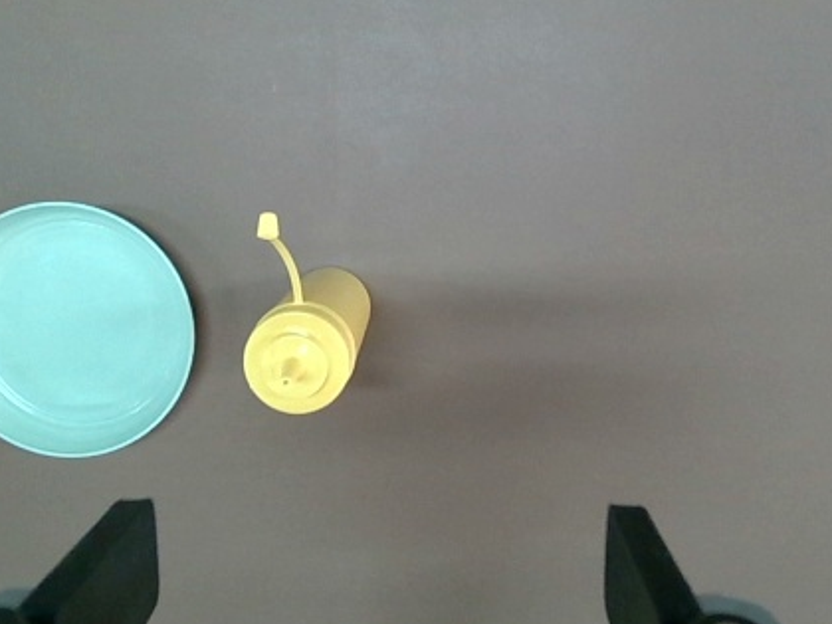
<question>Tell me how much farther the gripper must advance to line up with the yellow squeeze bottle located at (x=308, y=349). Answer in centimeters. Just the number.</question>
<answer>26.8</answer>
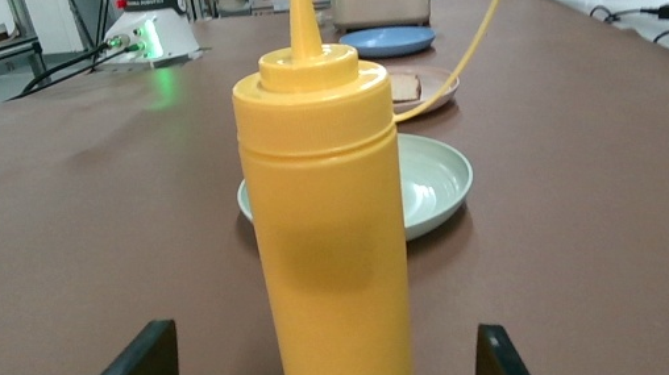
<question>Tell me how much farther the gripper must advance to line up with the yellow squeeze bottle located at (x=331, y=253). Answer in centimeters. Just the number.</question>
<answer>3.1</answer>
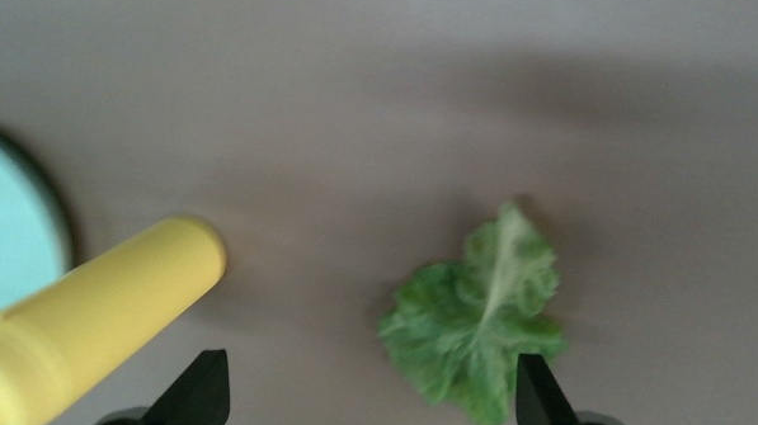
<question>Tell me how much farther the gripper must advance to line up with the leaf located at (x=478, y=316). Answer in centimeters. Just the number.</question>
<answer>14.9</answer>
